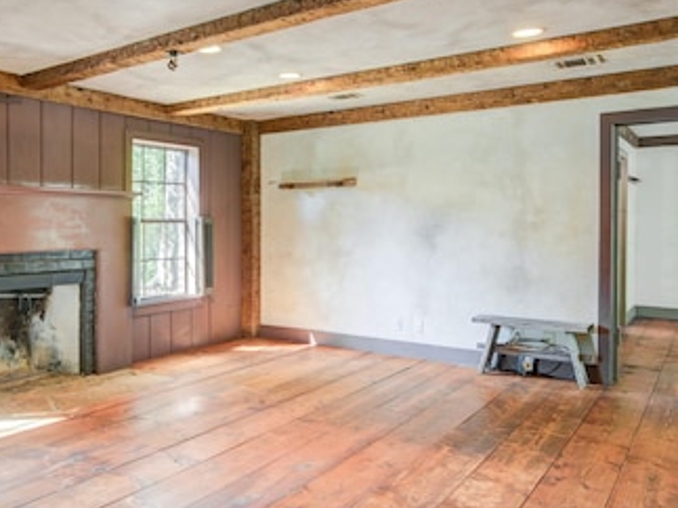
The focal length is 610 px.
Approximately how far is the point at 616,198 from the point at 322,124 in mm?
2778

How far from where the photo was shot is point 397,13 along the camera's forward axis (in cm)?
338

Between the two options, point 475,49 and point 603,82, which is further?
point 603,82

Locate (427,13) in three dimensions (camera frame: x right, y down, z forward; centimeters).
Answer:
(46, -132, 340)

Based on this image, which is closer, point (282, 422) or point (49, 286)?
point (282, 422)

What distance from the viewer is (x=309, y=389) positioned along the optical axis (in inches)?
188

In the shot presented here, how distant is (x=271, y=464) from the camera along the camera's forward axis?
325 centimetres

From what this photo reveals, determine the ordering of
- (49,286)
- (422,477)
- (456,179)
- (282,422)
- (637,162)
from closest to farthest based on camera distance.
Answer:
(422,477) < (282,422) < (49,286) < (456,179) < (637,162)

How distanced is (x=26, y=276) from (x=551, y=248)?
4314 millimetres

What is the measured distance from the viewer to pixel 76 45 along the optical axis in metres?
3.59

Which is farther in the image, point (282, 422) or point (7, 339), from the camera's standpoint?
point (7, 339)

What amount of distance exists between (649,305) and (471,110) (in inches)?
191

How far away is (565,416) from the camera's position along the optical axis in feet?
14.6

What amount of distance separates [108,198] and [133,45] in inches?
68.9

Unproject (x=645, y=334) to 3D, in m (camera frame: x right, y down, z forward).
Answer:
(3.47, 0.92, 7.76)

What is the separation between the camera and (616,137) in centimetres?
528

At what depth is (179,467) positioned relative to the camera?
3144 millimetres

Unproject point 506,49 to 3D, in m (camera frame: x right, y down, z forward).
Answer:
(1.07, -1.36, 4.19)

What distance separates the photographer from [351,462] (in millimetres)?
3365

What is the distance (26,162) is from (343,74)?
2.60 meters

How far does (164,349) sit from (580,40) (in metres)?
4.28

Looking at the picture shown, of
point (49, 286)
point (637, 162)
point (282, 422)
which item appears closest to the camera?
point (282, 422)

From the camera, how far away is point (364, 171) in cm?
624
